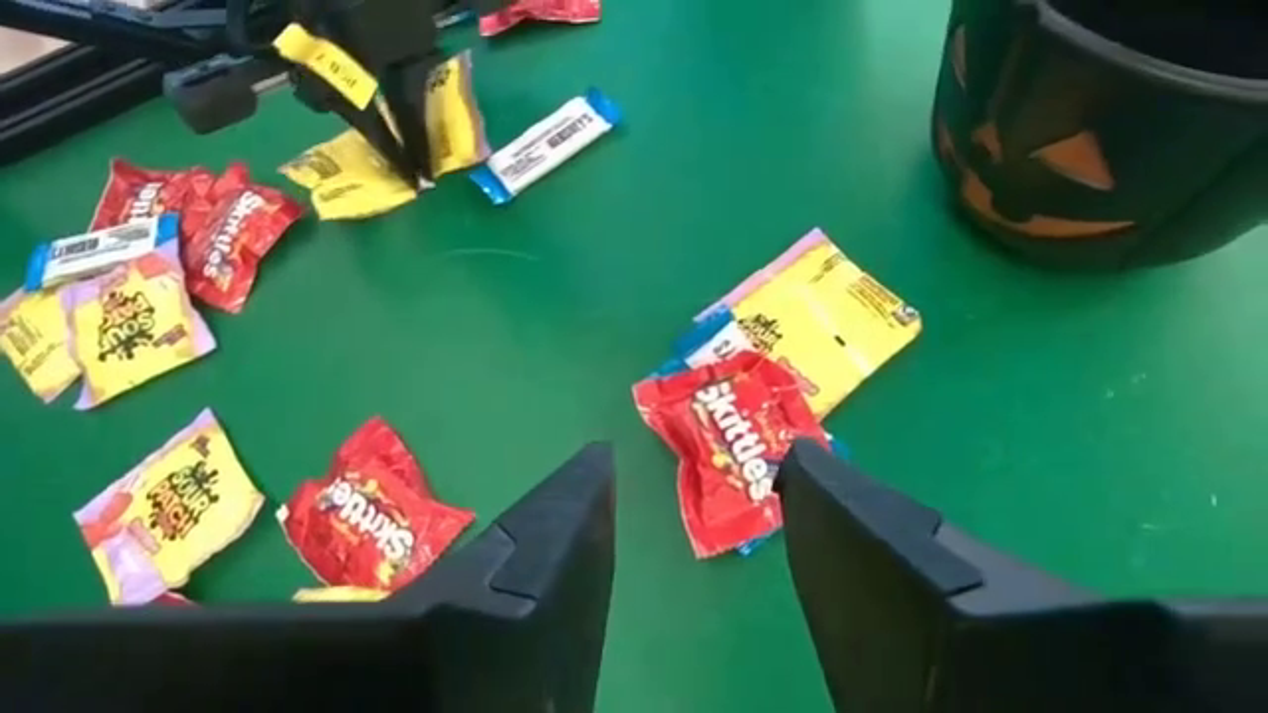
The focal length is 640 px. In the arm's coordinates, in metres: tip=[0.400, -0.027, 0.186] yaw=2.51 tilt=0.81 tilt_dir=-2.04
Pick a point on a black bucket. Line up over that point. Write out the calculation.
Black bucket: at (1102, 100)
Where the gripper would land: (747, 581)
Offset right in the picture: about 0.127 m
Offset up in the picture: about 0.134 m
Picture right, in the arm's axes = (cos(yaw), sin(yaw)) = (cos(2.51), sin(2.51)) = (-0.807, 0.590)
Picture up, in the arm's axes = (-sin(yaw), cos(yaw)) = (-0.590, -0.807)
Move = offset right * picture right + offset up * picture up = 0.127 * (-0.807, 0.590) + 0.134 * (-0.590, -0.807) = (-0.182, -0.033) m
Target = tip + move = (0.400, -0.027) + (-0.182, -0.033) = (0.218, -0.060) m
Length of the move = sqrt((-0.182)^2 + (-0.033)^2) = 0.185 m
Lined up before the move (within 0.02 m)? 0.185 >= 0.02, so no
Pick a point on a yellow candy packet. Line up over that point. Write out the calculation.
Yellow candy packet: at (179, 508)
Where the gripper would land: (747, 581)
Offset right in the picture: about -0.283 m
Offset up in the picture: about 0.038 m
Picture right, in the arm's axes = (cos(yaw), sin(yaw)) = (cos(2.51), sin(2.51)) = (-0.807, 0.590)
Picture up, in the arm's axes = (-sin(yaw), cos(yaw)) = (-0.590, -0.807)
Move = offset right * picture right + offset up * picture up = -0.283 * (-0.807, 0.590) + 0.038 * (-0.590, -0.807) = (0.206, -0.198) m
Target = tip + move = (0.400, -0.027) + (0.206, -0.198) = (0.606, -0.225) m
Length of the move = sqrt(0.206^2 + (-0.198)^2) = 0.286 m
Lined up before the move (within 0.02 m)? 0.286 >= 0.02, so no
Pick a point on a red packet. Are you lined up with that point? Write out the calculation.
Red packet: at (728, 414)
Where the gripper would land: (747, 581)
Offset right in the picture: about -0.004 m
Offset up in the picture: about 0.068 m
Picture right, in the arm's axes = (cos(yaw), sin(yaw)) = (cos(2.51), sin(2.51)) = (-0.807, 0.590)
Picture up, in the arm's axes = (-sin(yaw), cos(yaw)) = (-0.590, -0.807)
Move = offset right * picture right + offset up * picture up = -0.004 * (-0.807, 0.590) + 0.068 * (-0.590, -0.807) = (-0.037, -0.057) m
Target = tip + move = (0.400, -0.027) + (-0.037, -0.057) = (0.363, -0.084) m
Length of the move = sqrt((-0.037)^2 + (-0.057)^2) = 0.068 m
Lined up (within 0.02 m)? 0.068 >= 0.02, so no
